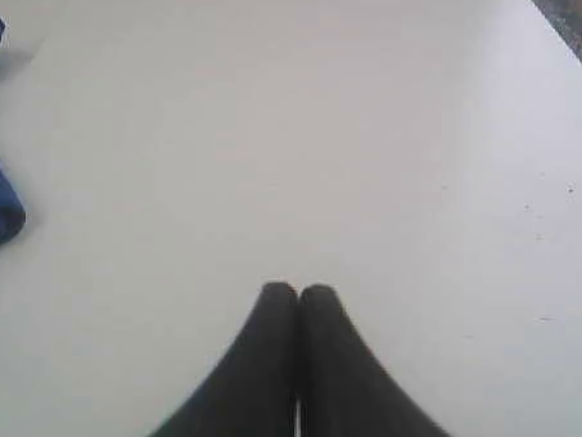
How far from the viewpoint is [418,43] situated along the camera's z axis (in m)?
0.56

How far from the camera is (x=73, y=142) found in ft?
1.39

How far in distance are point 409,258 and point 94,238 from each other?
0.574 ft

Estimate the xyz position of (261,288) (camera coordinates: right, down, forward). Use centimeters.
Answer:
(-1.5, 3.6, 32.9)

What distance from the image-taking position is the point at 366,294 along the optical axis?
33.2 centimetres

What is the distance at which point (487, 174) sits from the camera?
417mm

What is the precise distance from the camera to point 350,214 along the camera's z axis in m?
0.38

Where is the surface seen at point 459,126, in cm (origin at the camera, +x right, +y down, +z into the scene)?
(12.4, -6.7, 46.0)

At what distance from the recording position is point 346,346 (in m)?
0.09

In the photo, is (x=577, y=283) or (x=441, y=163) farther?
(x=441, y=163)

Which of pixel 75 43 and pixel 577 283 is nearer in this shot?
pixel 577 283

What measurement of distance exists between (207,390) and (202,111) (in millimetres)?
397

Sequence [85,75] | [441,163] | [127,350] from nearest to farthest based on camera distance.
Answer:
[127,350], [441,163], [85,75]

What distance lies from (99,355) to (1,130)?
0.21 m

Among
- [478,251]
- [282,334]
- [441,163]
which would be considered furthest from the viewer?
[441,163]

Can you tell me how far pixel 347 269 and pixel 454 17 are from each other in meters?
0.37

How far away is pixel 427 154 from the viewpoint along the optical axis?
1.418 feet

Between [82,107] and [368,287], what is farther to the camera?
[82,107]

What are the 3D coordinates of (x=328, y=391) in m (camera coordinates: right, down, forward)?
(0.005, 0.022, 0.083)

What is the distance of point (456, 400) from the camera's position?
29.1 cm

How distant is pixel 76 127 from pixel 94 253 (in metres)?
0.13

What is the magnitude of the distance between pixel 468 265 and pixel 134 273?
181 mm

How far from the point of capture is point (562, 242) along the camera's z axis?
371mm
